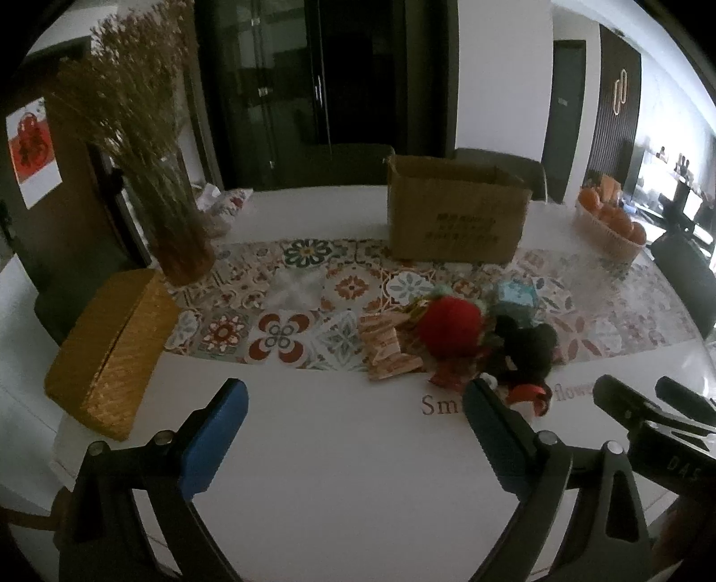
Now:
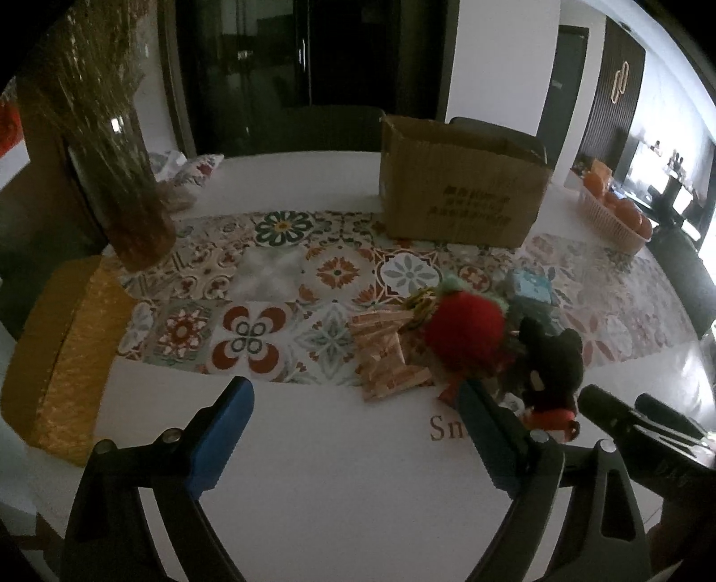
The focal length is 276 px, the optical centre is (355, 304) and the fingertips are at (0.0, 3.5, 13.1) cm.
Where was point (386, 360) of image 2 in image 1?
[385, 349]
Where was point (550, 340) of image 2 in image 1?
[521, 332]
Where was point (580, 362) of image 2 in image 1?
[550, 349]
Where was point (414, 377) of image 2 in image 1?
[408, 364]
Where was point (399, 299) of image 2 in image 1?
[400, 307]
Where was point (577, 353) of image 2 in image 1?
[546, 341]
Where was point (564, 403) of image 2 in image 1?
[532, 380]
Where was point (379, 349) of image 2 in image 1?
[380, 341]
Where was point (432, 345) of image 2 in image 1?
[423, 338]
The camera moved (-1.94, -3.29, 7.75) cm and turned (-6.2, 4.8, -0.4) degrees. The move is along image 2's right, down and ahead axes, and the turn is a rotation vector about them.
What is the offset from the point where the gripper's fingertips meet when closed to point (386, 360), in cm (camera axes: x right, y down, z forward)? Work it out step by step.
Match in image 1: (385, 349)
Lens distortion: small
Corrected for the turn = (385, 349) rotated by (6.2, -4.8, 0.4) degrees = (361, 319)
Shift in y = 319 - 360 = -41 px
Pixels from centre = 319 - 304 = 15 px
Depth = (focal length * move down - pixels from centre * move ahead) / shift = (276 * (-3.29) - 15 * 7.75) / (-41) = (-908.04 - 116.25) / (-41) = -1024.29 / (-41) = 25.0 cm
Right of the camera = (x - centre x) * depth / focal length = (386 - 355) * 25.0 / 276 = 2.8 cm
Down from the camera = (y - centre y) * depth / focal length = (360 - 304) * 25.0 / 276 = 5.1 cm
Offset = (right, down, depth) - fingertips = (2.8, 5.1, 25.0) - (0.0, 3.5, 13.1) = (2.8, 1.6, 11.9) cm
If I closed now, would that point be between the fingertips? no
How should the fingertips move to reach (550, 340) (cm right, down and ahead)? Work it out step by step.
Match in image 1: (521, 332)
Lens distortion: too large to triangulate
Depth by eye ≈ 21.2 cm
Right of the camera ≈ 18.6 cm
Down from the camera ≈ 3.4 cm
Offset = (right, down, depth) - fingertips = (18.6, 3.4, 21.2) - (0.0, 3.5, 13.1) = (18.6, -0.1, 8.1) cm
If I closed now, would that point be between the fingertips? no
